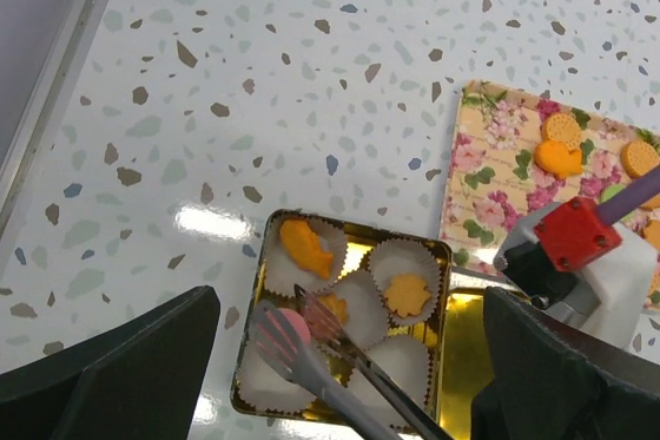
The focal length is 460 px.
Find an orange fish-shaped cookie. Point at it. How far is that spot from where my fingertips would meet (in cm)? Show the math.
Where the fingertips would meet: at (348, 295), depth ~ 14.8 cm
Orange fish-shaped cookie: at (553, 157), depth ~ 50.7 cm
Ahead = object depth - fingertip depth = 50.7 - 14.8 = 35.9 cm
Right of the fingertips ~ 20.6 cm
Down from the fingertips ~ -9.3 cm
Total distance = sqrt(ahead**2 + right**2 + down**2) = sqrt(35.9**2 + 20.6**2 + (-9.3)**2) = 42.4 cm
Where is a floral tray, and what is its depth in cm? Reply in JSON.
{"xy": [496, 185], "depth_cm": 50.2}
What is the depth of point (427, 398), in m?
0.408
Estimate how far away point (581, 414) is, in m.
0.081
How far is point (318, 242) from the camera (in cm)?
42.3
